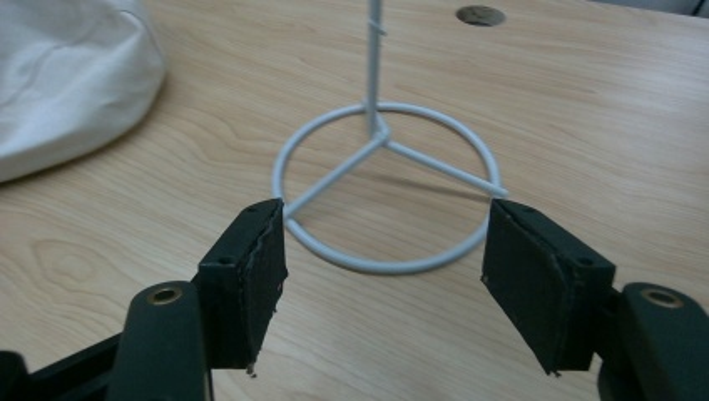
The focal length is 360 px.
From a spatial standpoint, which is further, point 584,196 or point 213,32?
point 213,32

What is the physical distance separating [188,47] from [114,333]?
0.27 meters

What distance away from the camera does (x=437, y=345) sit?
157 mm

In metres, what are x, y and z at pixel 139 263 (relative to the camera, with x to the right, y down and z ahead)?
(-0.110, 0.032, 0.186)

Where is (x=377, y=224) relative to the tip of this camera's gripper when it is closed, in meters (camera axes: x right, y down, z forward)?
(0.004, 0.007, 0.086)

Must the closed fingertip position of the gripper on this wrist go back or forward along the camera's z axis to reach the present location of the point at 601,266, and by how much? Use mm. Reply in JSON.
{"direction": "back", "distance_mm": 46}

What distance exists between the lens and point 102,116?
0.766 feet

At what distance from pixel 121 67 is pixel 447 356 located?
0.26 metres

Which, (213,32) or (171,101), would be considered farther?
(213,32)

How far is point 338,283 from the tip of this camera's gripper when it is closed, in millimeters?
74

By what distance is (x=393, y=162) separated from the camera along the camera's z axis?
230 millimetres

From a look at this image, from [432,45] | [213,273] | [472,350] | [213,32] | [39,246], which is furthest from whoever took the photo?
[213,32]

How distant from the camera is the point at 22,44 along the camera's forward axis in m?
0.25

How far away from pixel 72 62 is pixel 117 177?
9.5cm

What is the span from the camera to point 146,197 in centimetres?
21.4

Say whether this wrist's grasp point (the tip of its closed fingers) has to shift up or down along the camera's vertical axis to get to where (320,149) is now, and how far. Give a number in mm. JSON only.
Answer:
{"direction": "up", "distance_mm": 40}

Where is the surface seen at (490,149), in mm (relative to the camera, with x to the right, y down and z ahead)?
(89, -33, 236)

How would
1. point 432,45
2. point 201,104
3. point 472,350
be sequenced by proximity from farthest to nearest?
1. point 432,45
2. point 201,104
3. point 472,350

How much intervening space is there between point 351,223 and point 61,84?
219 mm

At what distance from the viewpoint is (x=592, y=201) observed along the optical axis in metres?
0.21

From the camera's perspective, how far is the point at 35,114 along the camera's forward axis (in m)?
0.23

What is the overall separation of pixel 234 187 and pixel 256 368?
0.11 m

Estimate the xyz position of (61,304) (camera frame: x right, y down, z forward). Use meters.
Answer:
(-0.139, 0.050, 0.171)

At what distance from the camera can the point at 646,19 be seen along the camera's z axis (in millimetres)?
355

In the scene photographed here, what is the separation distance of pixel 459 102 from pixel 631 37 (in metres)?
0.20

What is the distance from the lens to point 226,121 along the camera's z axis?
0.26 meters

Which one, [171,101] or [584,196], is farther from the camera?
[171,101]
